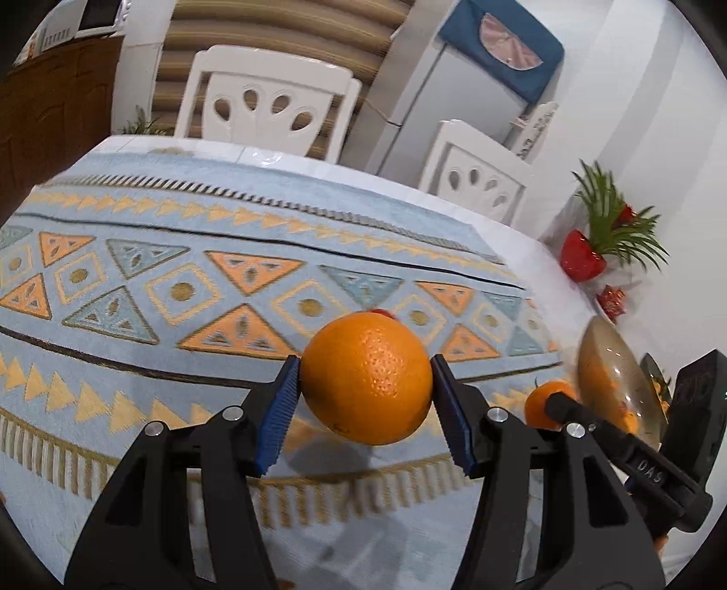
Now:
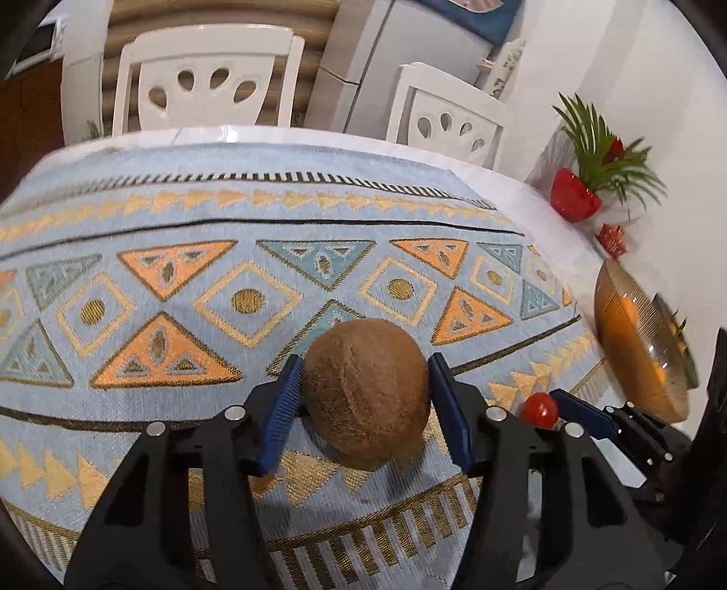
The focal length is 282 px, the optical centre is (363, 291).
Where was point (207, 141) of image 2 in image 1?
[269, 166]
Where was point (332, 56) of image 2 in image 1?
[378, 94]
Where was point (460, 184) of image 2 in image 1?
[478, 240]
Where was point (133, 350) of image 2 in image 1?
[219, 326]
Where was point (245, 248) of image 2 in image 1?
[311, 269]
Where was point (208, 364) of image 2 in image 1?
[280, 346]
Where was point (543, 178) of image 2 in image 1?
[556, 237]
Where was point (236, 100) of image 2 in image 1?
[293, 128]
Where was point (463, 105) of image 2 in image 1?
[492, 164]
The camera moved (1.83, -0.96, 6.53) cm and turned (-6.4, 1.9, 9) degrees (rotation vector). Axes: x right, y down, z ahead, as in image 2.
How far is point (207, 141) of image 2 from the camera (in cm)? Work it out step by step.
In image 1: (269, 166)
Lens distortion: too large to triangulate
Depth by eye ≈ 27.1 cm
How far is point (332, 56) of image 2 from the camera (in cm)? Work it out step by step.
In image 1: (378, 94)
Lens distortion: too large to triangulate
Depth by eye ≈ 89.8 cm
